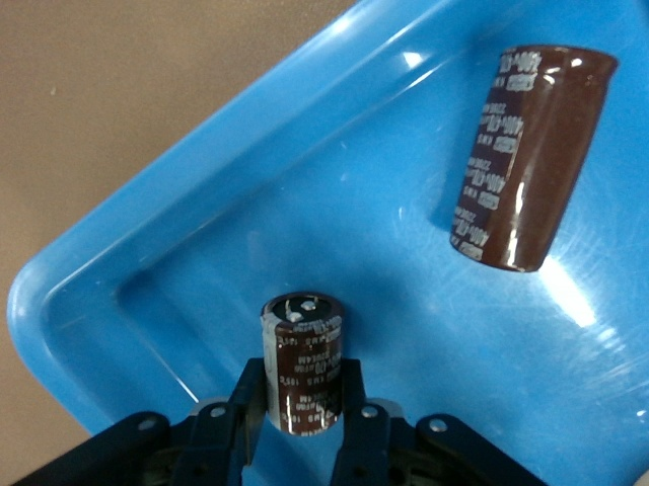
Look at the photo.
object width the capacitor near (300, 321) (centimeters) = 2.6
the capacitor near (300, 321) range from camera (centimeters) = 12.9
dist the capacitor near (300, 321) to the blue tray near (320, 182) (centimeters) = 5.0
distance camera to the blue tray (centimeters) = 14.2
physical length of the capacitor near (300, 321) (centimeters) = 5.1
